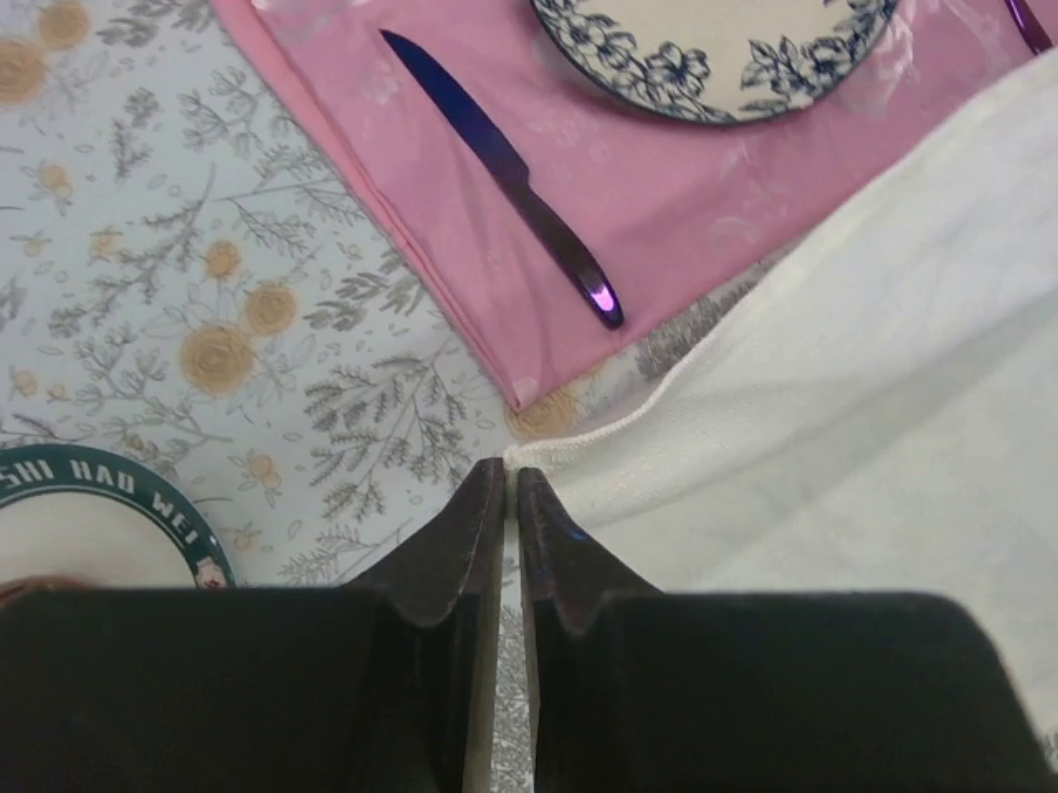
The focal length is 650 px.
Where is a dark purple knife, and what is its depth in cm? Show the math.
Position in the image: (465, 114)
Edges: (408, 40), (622, 319)
Size in the image = √((622 - 408)² + (319 - 40)²) = 352 px
Actual size ≈ 19.9 cm
Depth = focal length × actual size / size in the image = 650 × 19.9 / 352 = 36.7 cm
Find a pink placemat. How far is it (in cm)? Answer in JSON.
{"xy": [678, 205], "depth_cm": 35.8}
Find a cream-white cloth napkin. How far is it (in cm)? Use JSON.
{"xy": [853, 436], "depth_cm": 36.3}
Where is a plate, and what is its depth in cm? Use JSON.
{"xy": [706, 61], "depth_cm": 36.1}
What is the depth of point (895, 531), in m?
0.36
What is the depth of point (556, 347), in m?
0.35
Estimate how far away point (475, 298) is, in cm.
35.3
